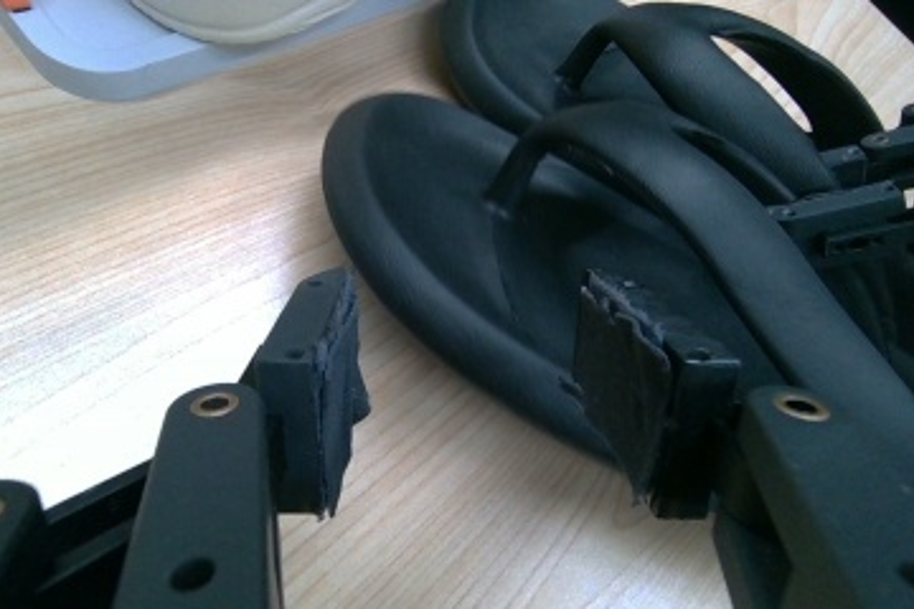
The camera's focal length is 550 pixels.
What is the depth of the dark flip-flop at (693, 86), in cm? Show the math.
Real size ≈ 18.0 cm
Opposite edges: (444, 33), (878, 126)
Apparent size = √((878 − 444)² + (126 − 33)²) = 444 px
Distance = focal length × real size / apparent size = 550 × 18.0 / 444 = 22.3 cm
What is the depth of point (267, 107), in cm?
19.2
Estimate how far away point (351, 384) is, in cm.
10.0
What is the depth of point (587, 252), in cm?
19.8
